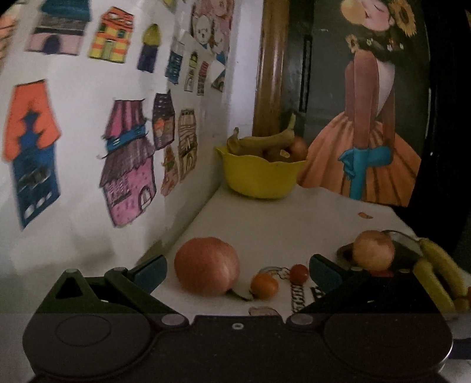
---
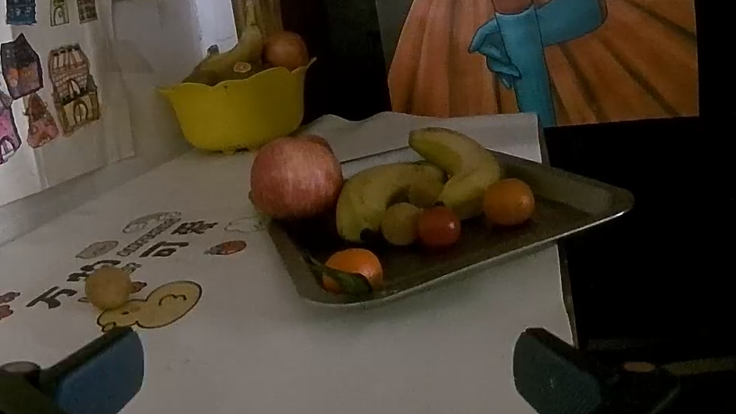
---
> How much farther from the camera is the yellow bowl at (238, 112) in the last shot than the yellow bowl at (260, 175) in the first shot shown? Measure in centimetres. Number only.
28
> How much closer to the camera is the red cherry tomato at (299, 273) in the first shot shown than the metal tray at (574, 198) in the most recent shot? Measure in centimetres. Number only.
12
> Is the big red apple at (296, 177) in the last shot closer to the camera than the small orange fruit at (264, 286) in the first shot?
no
